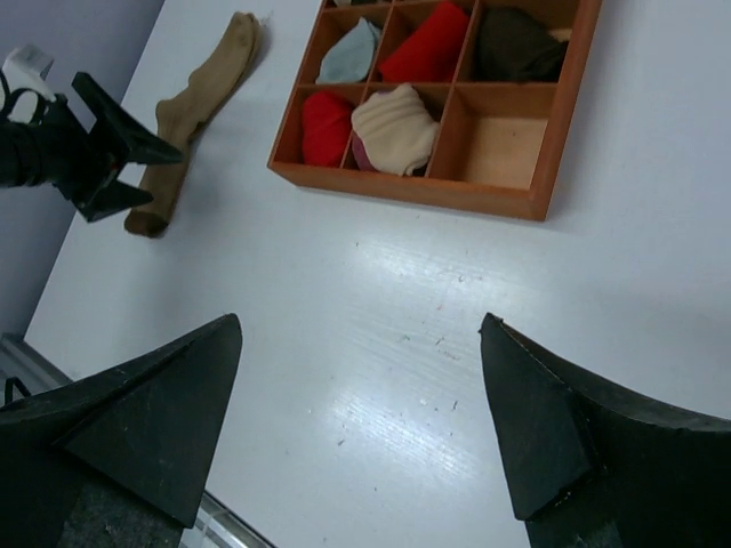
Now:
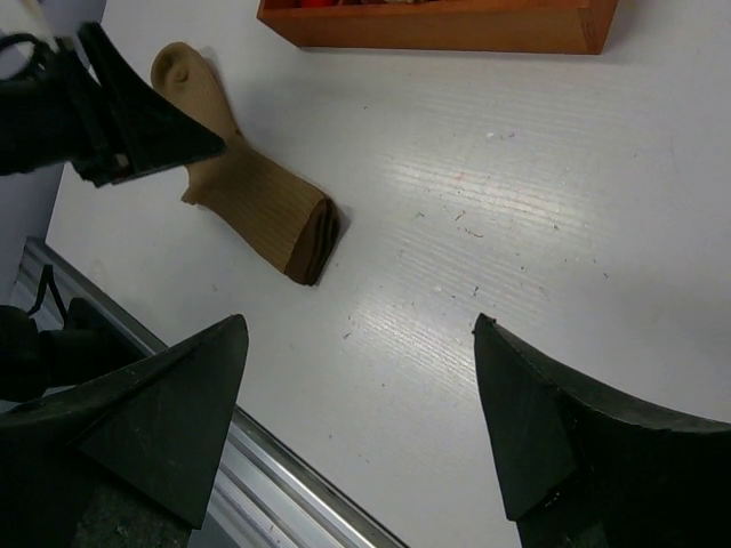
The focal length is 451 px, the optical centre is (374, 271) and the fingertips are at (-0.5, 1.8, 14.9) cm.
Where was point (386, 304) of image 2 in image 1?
[377, 414]
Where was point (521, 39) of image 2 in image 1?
[485, 207]
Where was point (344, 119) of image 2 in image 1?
[338, 251]
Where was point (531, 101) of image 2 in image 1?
[494, 252]
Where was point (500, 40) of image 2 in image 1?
[469, 206]
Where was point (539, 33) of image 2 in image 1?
[498, 206]
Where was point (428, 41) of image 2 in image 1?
[411, 198]
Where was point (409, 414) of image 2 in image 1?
[399, 517]
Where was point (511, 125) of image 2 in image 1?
[479, 269]
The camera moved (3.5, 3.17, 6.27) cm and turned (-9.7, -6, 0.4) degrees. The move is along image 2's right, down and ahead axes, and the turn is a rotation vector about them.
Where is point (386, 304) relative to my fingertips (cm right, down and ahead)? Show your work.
In image 1: (377, 414)
Lens distortion: small
Corrected for the turn = (377, 414) rotated by (9.7, 6, -0.4) degrees = (424, 334)
Disparity in x = 424 - 386 = 38 px
Pixels from centre = 424 - 374 = 50 px
Depth = (focal length * move right - pixels from centre * move ahead) / disparity = (451 * 3.5 - 50 * 6.27) / 38 = (1578.5 - 313.5) / 38 = 1265 / 38 = 33.3 cm
Right of the camera = (x - centre x) * depth / focal length = (386 - 374) * 33.3 / 451 = 0.9 cm
Down from the camera = (y - centre y) * depth / focal length = (304 - 271) * 33.3 / 451 = 2.4 cm
From the fingertips = (right, down, depth) - fingertips = (0.9, 2.4, 33.3) - (-0.5, 1.8, 14.9) = (1.4, 0.6, 18.4) cm
Is that point where the fingertips would close? no
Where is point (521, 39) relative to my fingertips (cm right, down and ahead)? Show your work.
In image 1: (485, 207)
Lens distortion: small
Corrected for the turn = (485, 207) rotated by (9.7, 6, -0.4) degrees = (542, 122)
Disparity in y = 122 - 39 = 83 px
Pixels from centre = 122 - 271 = -149 px
Depth = (focal length * move down - pixels from centre * move ahead) / disparity = (451 * 3.17 - (-149) * 6.27) / 83 = (1429.67 - (-934.23)) / 83 = 2363.9 / 83 = 28.5 cm
Right of the camera: about 9.4 cm
Down from the camera: about -14.9 cm
From the fingertips = (right, down, depth) - fingertips = (9.4, -14.9, 28.5) - (-0.5, 1.8, 14.9) = (9.9, -16.7, 13.6) cm
Is that point where the fingertips would close? no
